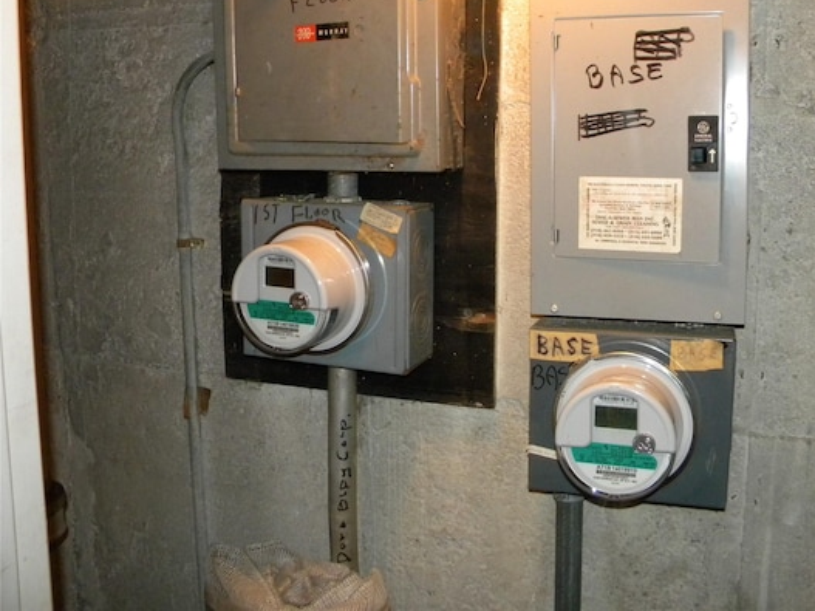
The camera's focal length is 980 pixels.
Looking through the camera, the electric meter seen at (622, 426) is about 1138 millimeters away.
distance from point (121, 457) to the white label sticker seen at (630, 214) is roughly 943 millimeters
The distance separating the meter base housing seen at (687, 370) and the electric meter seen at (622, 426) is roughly 110 millimeters.
